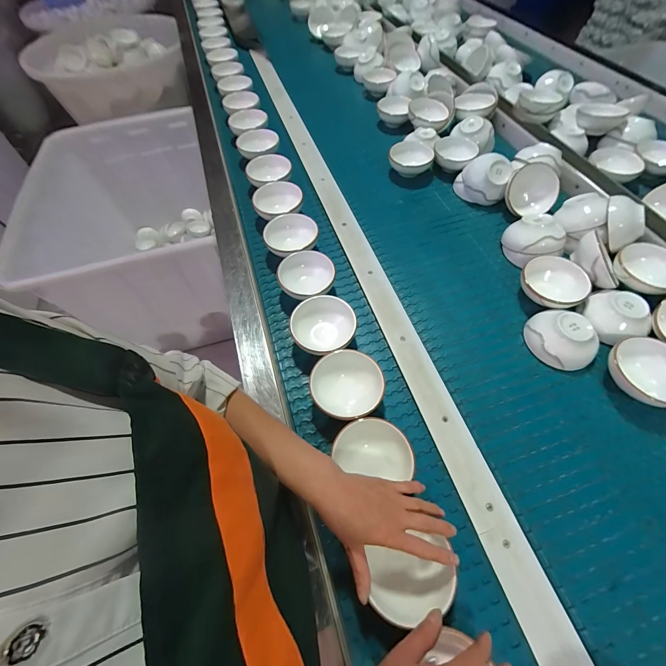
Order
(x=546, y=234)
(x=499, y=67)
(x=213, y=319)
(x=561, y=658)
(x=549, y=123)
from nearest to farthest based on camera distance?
(x=561, y=658), (x=546, y=234), (x=549, y=123), (x=499, y=67), (x=213, y=319)

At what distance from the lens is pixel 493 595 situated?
14.41 inches

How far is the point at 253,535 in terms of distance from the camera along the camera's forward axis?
230 millimetres

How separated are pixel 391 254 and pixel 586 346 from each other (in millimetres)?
369

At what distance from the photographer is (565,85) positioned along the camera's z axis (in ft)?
2.79

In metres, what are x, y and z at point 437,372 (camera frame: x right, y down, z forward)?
(0.174, 0.065, 0.509)

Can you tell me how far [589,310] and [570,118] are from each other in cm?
63.2

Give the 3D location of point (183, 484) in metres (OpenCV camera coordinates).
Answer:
(-0.097, 0.098, 0.199)

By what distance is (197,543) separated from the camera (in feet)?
0.63

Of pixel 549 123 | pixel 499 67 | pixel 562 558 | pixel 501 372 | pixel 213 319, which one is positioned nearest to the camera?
pixel 562 558

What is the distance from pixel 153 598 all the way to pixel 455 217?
2.505ft

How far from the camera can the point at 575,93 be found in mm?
850

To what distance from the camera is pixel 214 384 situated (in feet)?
1.17

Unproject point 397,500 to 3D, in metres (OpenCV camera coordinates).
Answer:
(0.074, 0.192, 0.351)

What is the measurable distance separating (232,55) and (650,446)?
152.7cm

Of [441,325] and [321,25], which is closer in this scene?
[441,325]

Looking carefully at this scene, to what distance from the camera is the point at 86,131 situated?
1.36 metres

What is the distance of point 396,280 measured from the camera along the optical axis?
1.995 feet

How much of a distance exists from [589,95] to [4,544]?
1.31 m

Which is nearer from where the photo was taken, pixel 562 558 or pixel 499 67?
pixel 562 558

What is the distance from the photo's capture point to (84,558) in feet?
0.48

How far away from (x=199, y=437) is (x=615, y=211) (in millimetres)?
777
